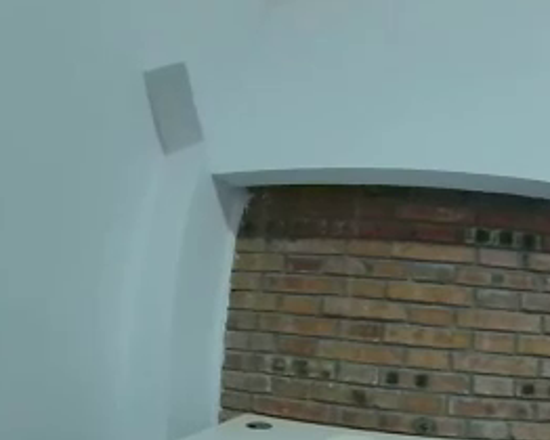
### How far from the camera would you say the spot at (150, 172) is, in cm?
Approximately 95.4 centimeters.

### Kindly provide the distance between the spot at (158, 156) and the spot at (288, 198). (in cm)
Around 39.4 centimeters.

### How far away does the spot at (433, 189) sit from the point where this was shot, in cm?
Approximately 81.3 centimeters.

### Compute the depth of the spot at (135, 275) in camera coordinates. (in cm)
It's 87.3 centimeters away.

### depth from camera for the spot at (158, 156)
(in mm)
Somewhere near 985 millimeters.

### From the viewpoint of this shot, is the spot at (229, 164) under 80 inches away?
yes

